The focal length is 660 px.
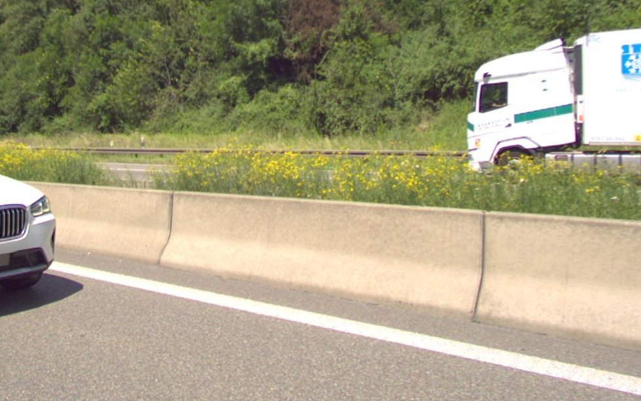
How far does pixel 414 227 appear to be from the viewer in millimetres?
5839

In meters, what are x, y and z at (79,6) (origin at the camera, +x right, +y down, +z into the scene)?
(-24.71, -19.24, 63.41)

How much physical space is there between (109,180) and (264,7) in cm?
3259

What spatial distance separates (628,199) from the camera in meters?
5.79

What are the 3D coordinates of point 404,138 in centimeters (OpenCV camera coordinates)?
(394, -291, 3230)

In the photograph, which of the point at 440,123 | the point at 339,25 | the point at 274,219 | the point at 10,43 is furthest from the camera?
the point at 10,43

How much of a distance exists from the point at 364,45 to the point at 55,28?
1205 inches

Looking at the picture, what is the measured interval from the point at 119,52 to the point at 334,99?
69.9ft

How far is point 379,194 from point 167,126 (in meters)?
39.6

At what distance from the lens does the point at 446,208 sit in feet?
20.1

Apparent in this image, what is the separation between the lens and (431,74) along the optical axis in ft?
119

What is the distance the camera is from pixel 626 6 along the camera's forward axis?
33.6 meters

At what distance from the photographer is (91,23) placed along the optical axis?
5056 centimetres

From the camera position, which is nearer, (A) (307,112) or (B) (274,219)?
(B) (274,219)

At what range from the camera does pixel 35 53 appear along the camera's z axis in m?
56.5

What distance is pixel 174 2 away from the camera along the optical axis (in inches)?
1902

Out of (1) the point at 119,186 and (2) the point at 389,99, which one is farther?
(2) the point at 389,99

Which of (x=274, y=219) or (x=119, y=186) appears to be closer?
(x=274, y=219)

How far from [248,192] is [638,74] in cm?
1372

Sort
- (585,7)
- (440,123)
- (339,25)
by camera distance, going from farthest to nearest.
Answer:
(339,25), (440,123), (585,7)

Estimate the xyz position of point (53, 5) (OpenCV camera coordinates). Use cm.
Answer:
(-2660, -1883, 6140)

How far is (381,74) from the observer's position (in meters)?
38.0

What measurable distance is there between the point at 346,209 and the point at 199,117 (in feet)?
129
